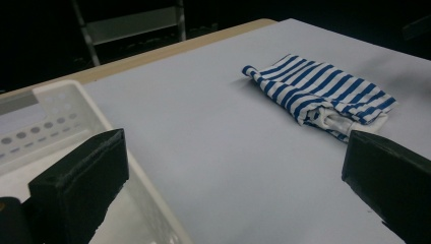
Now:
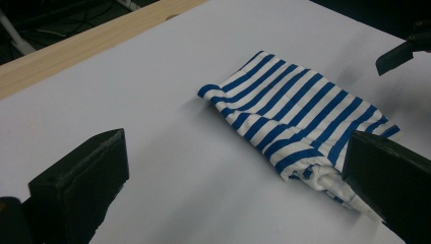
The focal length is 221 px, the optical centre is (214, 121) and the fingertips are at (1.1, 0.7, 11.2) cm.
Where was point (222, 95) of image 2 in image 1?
[259, 74]
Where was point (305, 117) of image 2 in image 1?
[319, 91]
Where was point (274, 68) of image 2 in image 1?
[298, 64]
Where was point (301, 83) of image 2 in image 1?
[316, 70]
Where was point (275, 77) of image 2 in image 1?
[298, 68]
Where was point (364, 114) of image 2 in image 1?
[365, 89]
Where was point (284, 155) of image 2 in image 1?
[299, 102]
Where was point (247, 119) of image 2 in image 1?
[275, 84]
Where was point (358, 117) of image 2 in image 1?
[361, 91]
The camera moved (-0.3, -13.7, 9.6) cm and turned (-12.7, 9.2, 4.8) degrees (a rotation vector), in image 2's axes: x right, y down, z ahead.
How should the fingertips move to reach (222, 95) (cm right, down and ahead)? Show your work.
In image 1: (259, 74)
Lens distortion: small
With the camera's turn undone = (259, 74) rotated by (12.7, -9.2, -4.8) degrees = (218, 18)
Shift in y = 18 - 95 = -77 px
Pixels from centre = 18 - 121 = -103 px
Depth = (focal length · move down - pixels from centre · move ahead) / shift = (221 · (-13.7) - (-103) · 9.6) / (-77) = (-3027.7 - (-988.8)) / (-77) = -2038.9 / (-77) = 26.5 cm
Right of the camera = (x - centre x) · depth / focal length = (222 - 214) · 26.5 / 221 = 1.0 cm
Down from the camera = (y - centre y) · depth / focal length = (95 - 121) · 26.5 / 221 = -3.1 cm
From the fingertips = (right, down, depth) - fingertips = (1.0, -3.1, 26.5) - (1.1, 0.7, 11.2) = (-0.1, -3.8, 15.3) cm
Would closing now pinch that exact spot? no
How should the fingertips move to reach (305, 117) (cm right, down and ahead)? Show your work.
In image 1: (319, 91)
Lens distortion: small
With the camera's turn undone = (319, 91) rotated by (12.7, -9.2, -4.8) degrees = (278, 35)
Shift in y = 35 - 117 = -82 px
Pixels from centre = 35 - 121 = -86 px
Depth = (focal length · move down - pixels from centre · move ahead) / shift = (221 · (-13.7) - (-86) · 9.6) / (-82) = (-3027.7 - (-825.6)) / (-82) = -2202.1 / (-82) = 26.9 cm
Right of the camera = (x - centre x) · depth / focal length = (305 - 214) · 26.9 / 221 = 11.1 cm
Down from the camera = (y - centre y) · depth / focal length = (117 - 121) · 26.9 / 221 = -0.5 cm
From the fingertips = (right, down, depth) - fingertips = (11.1, -0.5, 26.9) - (1.1, 0.7, 11.2) = (10.0, -1.2, 15.7) cm
Would closing now pinch that exact spot? no
